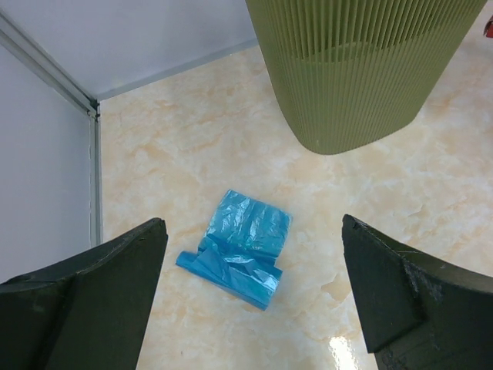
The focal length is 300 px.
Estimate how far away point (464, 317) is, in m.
0.061
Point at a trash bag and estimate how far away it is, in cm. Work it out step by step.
Location: (240, 247)
Edge pixels: (220, 287), (264, 203)
Span in the image = sqrt((264 - 220)^2 + (287 - 203)^2) = 95 px
Actual span ≈ 12.9 cm
Depth = focal length * actual span / span in the image = 300 * 12.9 / 95 = 40.7 cm
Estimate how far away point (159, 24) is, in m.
0.540
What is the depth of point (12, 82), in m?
0.468
